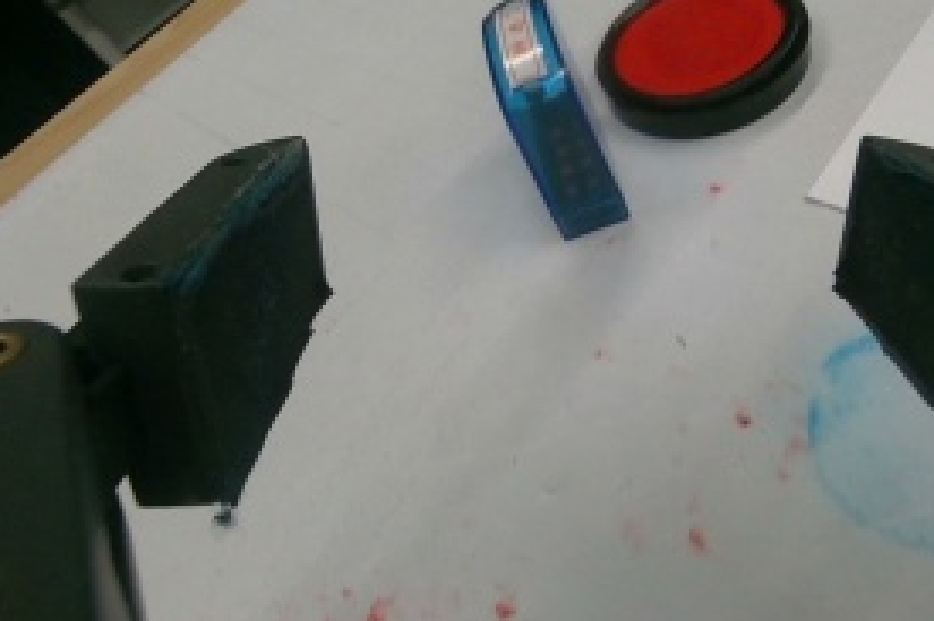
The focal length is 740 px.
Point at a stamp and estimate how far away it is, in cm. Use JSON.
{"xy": [551, 113], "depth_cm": 18.9}
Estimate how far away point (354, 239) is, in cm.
25.7
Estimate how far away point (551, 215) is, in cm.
23.3
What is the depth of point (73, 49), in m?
1.44
